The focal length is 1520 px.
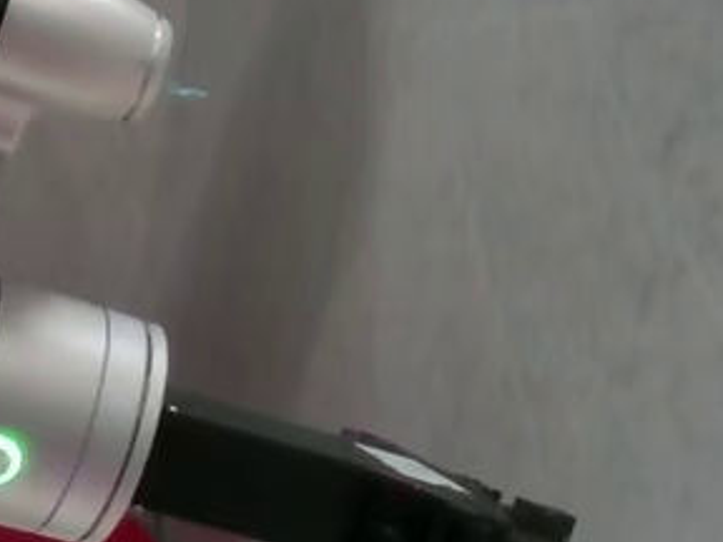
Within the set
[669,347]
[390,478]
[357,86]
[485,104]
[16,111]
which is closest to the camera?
[16,111]

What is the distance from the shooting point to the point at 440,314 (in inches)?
40.74

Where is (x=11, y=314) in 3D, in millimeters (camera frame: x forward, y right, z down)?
(350, -81, 10)

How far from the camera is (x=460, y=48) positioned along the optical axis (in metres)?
1.06

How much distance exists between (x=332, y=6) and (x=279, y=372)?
301mm

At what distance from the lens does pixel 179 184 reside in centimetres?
145.3

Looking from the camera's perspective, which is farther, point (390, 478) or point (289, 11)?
point (289, 11)

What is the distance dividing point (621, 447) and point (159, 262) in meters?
0.71

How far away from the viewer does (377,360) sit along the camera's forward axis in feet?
3.59

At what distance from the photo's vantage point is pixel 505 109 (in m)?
1.00

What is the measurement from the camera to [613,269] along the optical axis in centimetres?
88.5

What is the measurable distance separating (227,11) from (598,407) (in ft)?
2.22

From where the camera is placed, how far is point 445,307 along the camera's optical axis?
1.03 meters

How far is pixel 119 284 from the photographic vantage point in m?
1.48

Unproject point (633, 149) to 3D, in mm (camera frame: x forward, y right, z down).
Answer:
(887, 159, -71)

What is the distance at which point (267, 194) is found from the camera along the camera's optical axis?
1.28 m

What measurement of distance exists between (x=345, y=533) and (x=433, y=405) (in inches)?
25.68

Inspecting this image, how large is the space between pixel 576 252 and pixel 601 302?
43 mm

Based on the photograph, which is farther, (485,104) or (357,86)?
(357,86)

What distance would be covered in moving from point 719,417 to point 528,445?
0.16 m

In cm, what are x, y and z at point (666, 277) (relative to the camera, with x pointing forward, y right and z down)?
(84.4, 16.9, 0.3)

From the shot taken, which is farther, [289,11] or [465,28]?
[289,11]

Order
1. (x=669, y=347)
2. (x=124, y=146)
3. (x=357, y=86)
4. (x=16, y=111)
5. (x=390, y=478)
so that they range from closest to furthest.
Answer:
(x=16, y=111) < (x=390, y=478) < (x=669, y=347) < (x=357, y=86) < (x=124, y=146)
